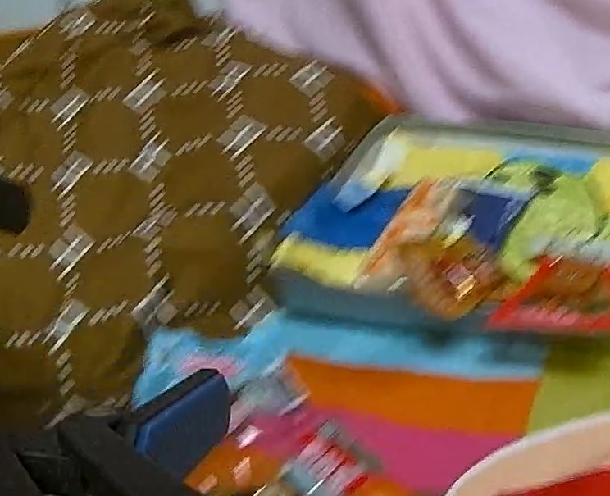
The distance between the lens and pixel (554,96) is 0.522 m.
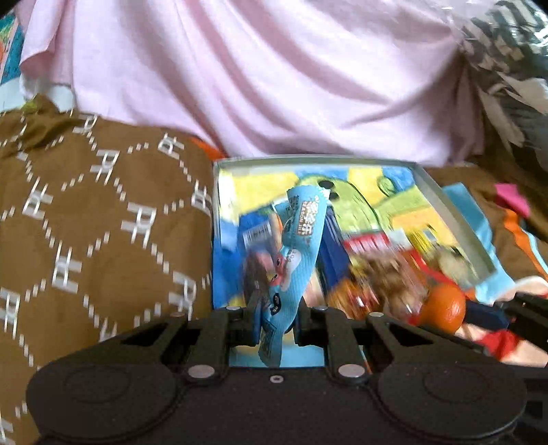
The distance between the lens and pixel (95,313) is 0.150 m.
